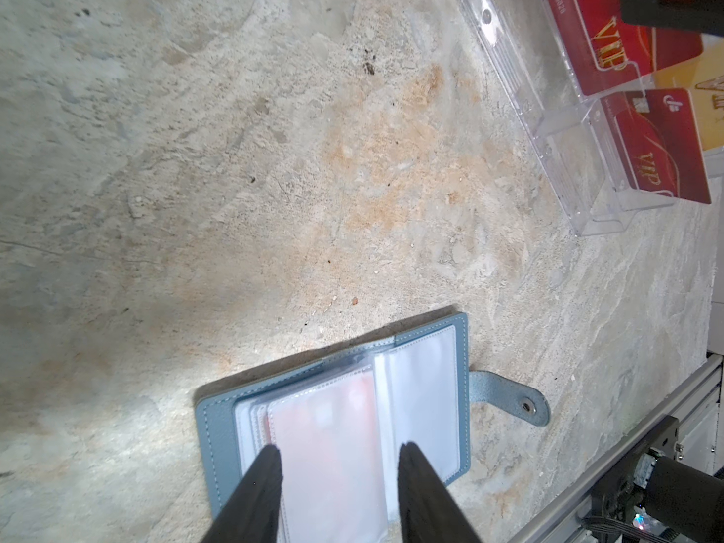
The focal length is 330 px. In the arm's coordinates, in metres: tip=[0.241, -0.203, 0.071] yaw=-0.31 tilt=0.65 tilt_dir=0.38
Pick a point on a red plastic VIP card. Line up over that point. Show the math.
Red plastic VIP card: at (600, 38)
Where the gripper would land: (269, 390)
Gap right in the picture ≈ 0.188 m
Gap up in the picture ≈ 0.170 m
Picture right, in the arm's axes = (cos(yaw), sin(yaw)) = (cos(-0.31), sin(-0.31)) = (0.952, -0.305)
Picture up, in the arm's axes = (-sin(yaw), cos(yaw)) = (0.305, 0.952)
Move = gap right × picture right + gap up × picture up = 0.188 × (0.952, -0.305) + 0.170 × (0.305, 0.952) = (0.231, 0.105) m
New position = tip + move = (0.241, -0.203) + (0.231, 0.105) = (0.472, -0.098) m
Distance to move = √(0.231² + 0.105²) = 0.254 m
Lined up before the move (within 0.02 m)? 0.254 ≥ 0.02, so no
